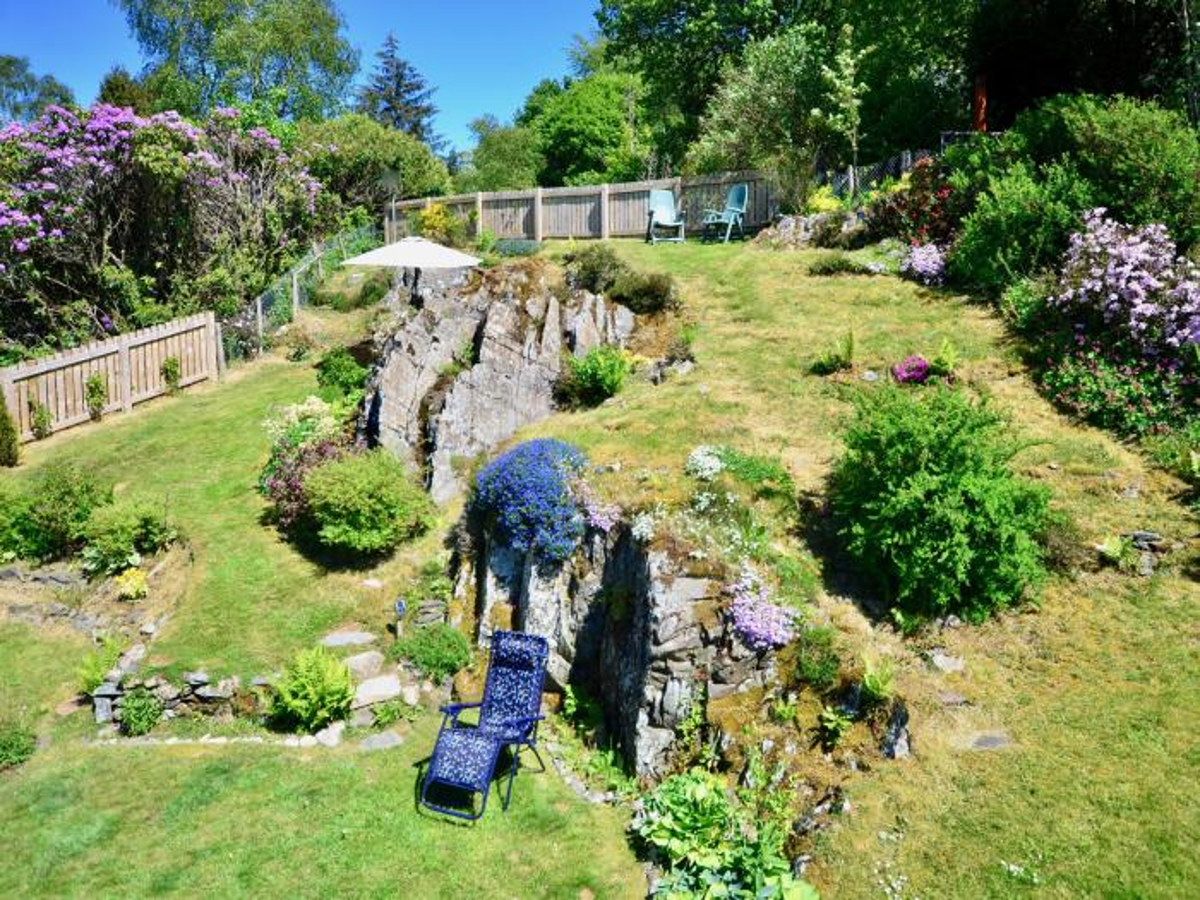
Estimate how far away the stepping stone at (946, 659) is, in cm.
737.9
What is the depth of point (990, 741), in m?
6.55
